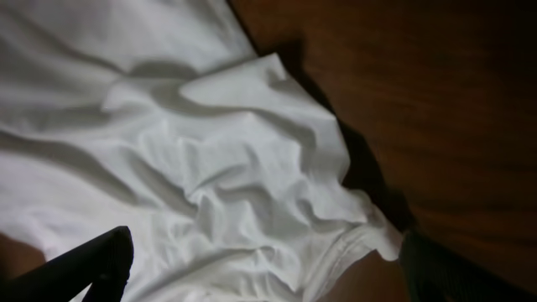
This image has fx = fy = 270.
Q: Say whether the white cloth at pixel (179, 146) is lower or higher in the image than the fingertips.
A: Higher
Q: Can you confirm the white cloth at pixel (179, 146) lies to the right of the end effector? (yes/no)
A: No
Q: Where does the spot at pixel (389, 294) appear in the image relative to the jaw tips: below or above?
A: Below
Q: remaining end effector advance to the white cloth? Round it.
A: Around 16 centimetres
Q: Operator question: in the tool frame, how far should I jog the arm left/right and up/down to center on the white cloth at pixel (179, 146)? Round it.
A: Left: 8 centimetres, down: 3 centimetres
